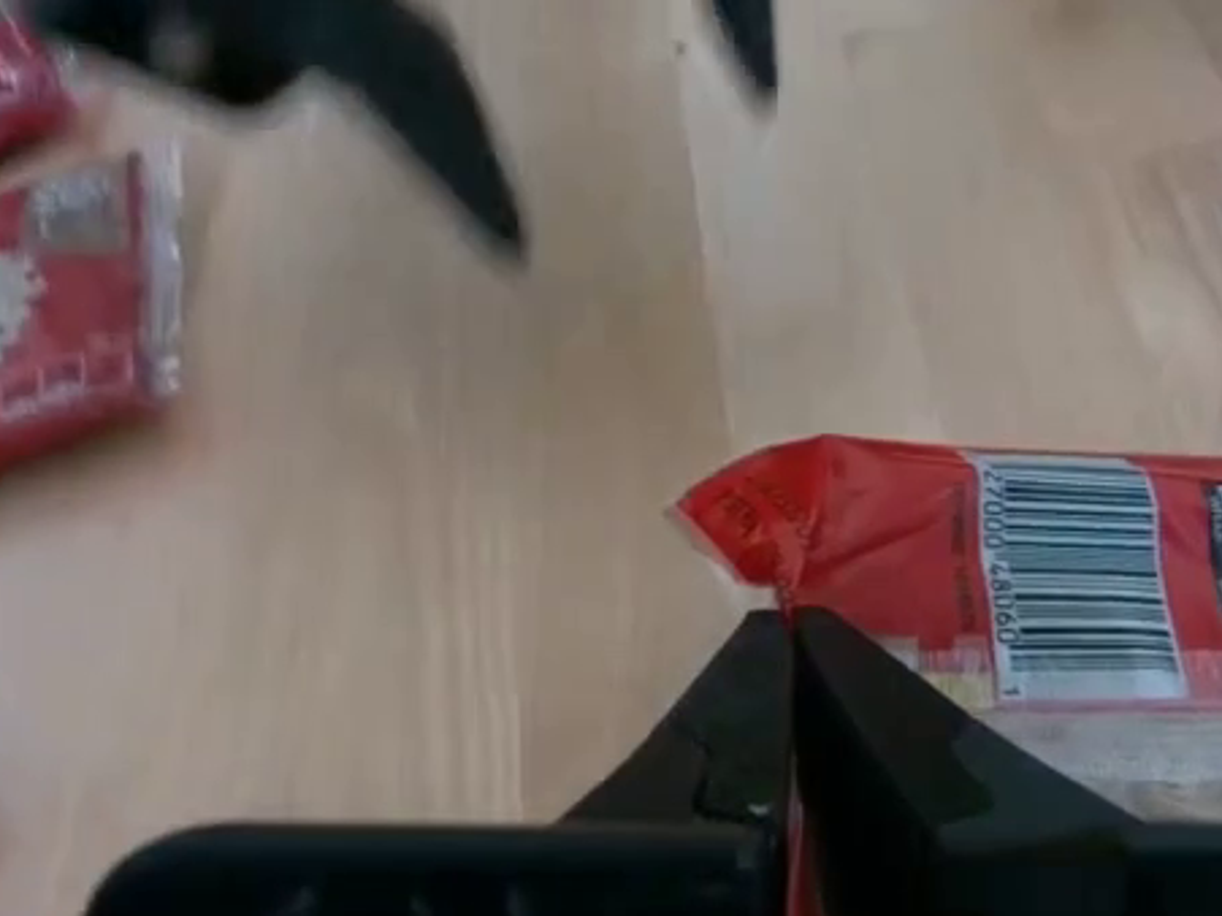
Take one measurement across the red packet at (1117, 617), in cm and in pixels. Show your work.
True size ≈ 3.8 cm
Edge pixels: (1113, 707), (1126, 458)
Size in the image = √((1126 - 1113)² + (707 - 458)²) = 249 px
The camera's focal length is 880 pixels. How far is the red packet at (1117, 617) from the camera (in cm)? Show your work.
Depth = focal length × true size / size in the image = 880 × 3.8 / 249 = 13.4 cm
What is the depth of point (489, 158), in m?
0.16
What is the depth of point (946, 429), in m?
0.19
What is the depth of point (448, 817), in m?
0.17
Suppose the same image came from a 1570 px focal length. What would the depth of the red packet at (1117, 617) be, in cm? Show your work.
Depth = focal length × true size / size in the image = 1570 × 3.8 / 249 = 24.0 cm
